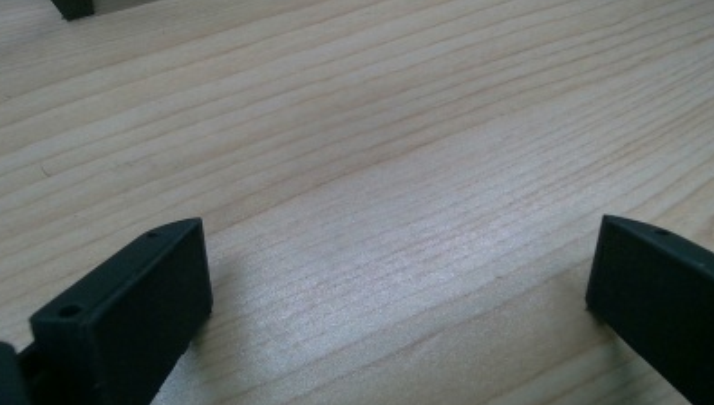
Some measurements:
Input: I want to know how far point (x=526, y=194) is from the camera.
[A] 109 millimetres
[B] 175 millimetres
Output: [A] 109 millimetres
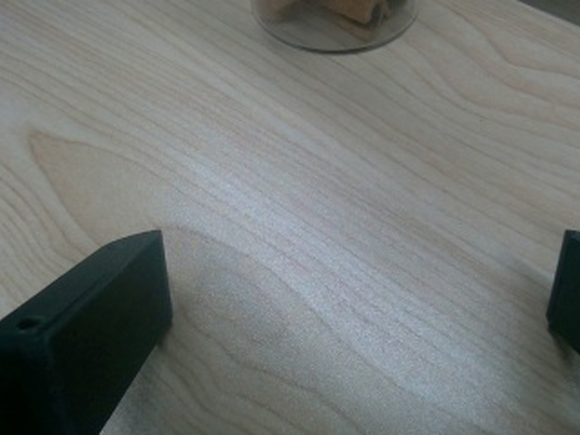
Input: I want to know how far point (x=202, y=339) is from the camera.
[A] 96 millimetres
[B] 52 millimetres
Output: [A] 96 millimetres
